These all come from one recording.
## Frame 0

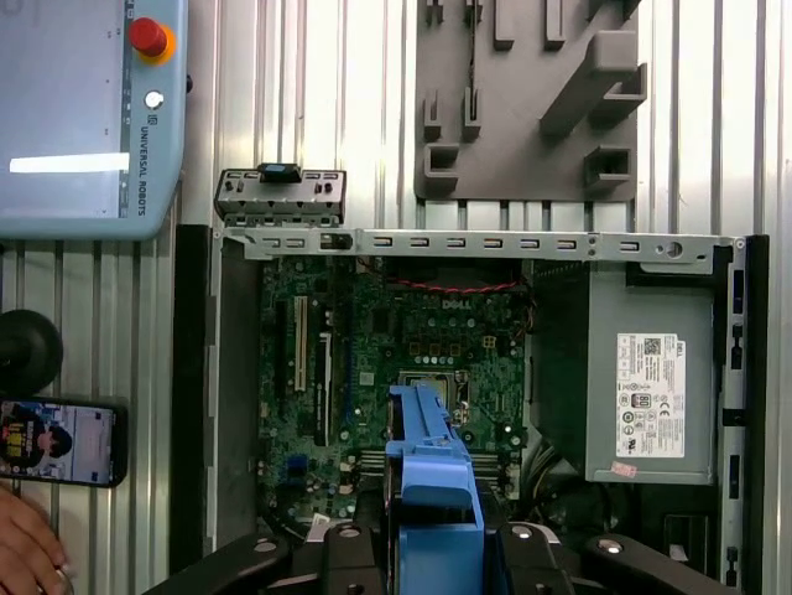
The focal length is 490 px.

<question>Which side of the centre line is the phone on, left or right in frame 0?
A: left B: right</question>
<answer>A</answer>
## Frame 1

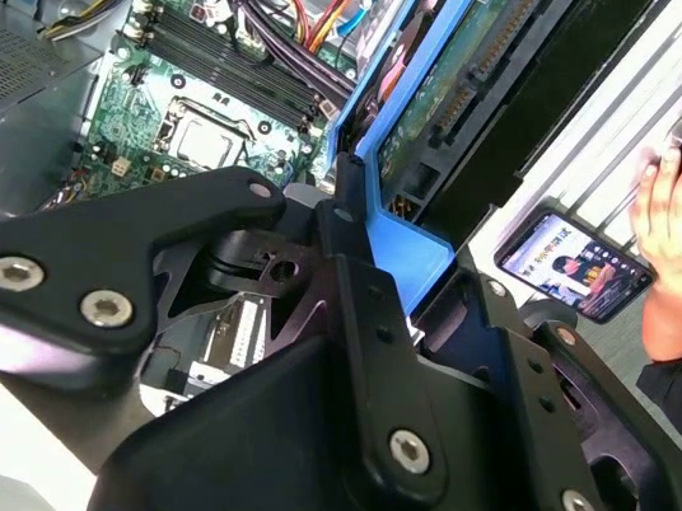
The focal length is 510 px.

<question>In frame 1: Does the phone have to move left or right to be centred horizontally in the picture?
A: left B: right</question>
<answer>A</answer>
